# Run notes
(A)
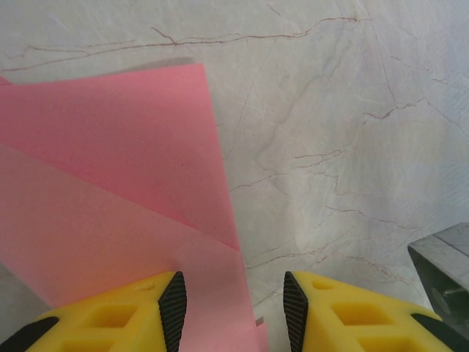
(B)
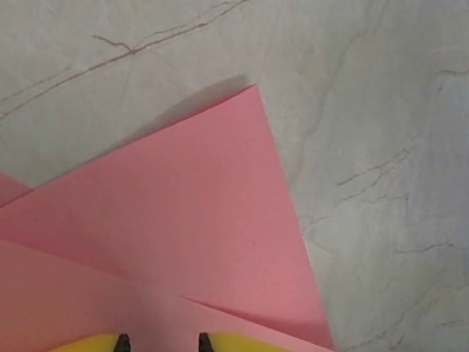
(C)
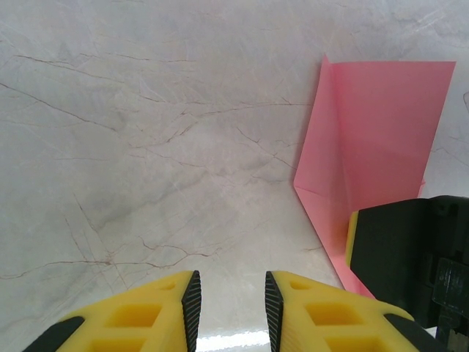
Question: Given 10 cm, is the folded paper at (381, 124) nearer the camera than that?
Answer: no

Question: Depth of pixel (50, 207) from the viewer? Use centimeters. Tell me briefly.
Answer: 13.4 cm.

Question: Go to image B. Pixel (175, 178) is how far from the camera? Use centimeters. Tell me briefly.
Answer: Looks like 10.0 cm.

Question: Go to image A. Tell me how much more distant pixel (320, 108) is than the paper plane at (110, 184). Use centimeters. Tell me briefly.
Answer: Roughly 4.8 cm.

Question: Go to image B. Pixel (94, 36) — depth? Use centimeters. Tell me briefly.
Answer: Looks like 8.7 cm.

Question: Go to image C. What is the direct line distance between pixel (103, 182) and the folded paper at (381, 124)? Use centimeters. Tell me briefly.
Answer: roughly 18.1 cm

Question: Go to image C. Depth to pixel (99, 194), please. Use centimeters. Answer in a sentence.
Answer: I'd say 14.4 cm.

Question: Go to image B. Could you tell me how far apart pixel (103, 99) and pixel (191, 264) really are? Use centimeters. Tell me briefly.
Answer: approx 3.6 cm

